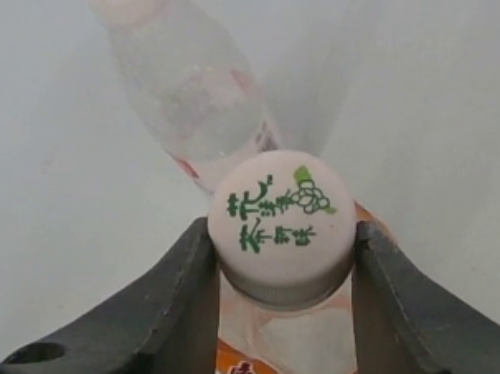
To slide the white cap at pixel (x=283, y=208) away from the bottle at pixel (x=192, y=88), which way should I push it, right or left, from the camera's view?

right

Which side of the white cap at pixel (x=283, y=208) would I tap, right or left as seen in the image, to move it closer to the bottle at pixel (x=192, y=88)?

right

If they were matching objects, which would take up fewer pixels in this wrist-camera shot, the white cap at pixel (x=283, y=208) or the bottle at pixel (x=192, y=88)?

the bottle

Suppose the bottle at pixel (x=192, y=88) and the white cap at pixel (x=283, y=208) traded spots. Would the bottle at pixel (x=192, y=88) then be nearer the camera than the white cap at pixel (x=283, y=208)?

yes

